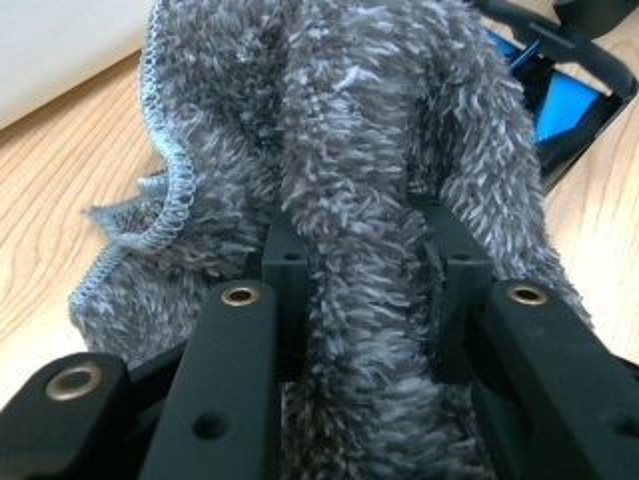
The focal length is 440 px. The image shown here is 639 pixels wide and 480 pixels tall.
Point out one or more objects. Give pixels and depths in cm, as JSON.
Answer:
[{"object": "car", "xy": [566, 111], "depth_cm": 13.4}, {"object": "cloth", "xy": [364, 151], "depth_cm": 8.8}]

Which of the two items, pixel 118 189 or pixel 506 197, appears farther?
pixel 118 189

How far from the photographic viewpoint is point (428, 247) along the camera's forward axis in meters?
0.085

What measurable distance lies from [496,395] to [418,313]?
2.1 centimetres

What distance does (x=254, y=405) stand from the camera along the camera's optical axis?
5.3cm

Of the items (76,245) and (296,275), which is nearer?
(296,275)

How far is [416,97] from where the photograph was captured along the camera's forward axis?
0.306 feet

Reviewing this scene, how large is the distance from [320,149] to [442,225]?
0.030 m

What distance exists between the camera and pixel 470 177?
9.6 centimetres

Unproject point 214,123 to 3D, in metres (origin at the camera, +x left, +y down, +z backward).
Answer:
(0.027, -0.030, -0.112)

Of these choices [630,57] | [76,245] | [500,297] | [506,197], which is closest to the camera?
[500,297]

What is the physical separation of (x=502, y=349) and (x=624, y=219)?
0.377 feet

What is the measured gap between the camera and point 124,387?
0.063m

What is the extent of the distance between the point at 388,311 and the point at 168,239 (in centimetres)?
5.8

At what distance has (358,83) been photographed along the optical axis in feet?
0.293

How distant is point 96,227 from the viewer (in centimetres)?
15.3

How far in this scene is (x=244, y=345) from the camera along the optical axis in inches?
2.52

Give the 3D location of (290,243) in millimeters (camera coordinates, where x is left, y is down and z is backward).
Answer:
(6, 1, -87)
